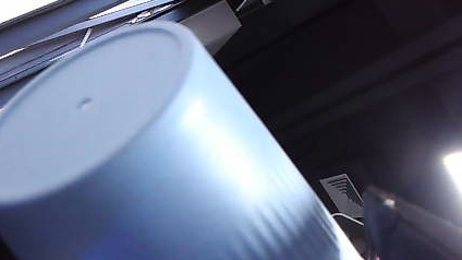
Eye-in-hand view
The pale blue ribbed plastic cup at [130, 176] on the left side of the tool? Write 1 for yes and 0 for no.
1
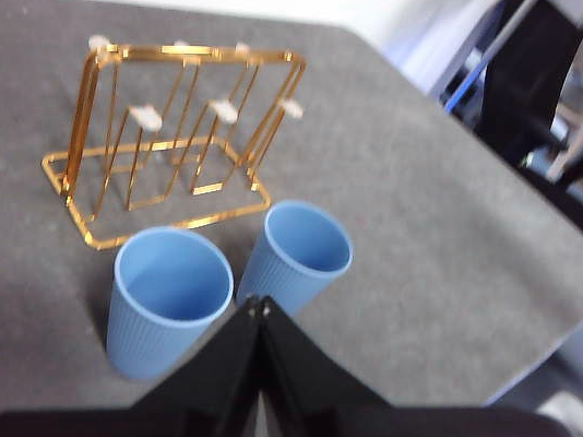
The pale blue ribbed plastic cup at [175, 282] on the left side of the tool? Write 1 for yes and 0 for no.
1
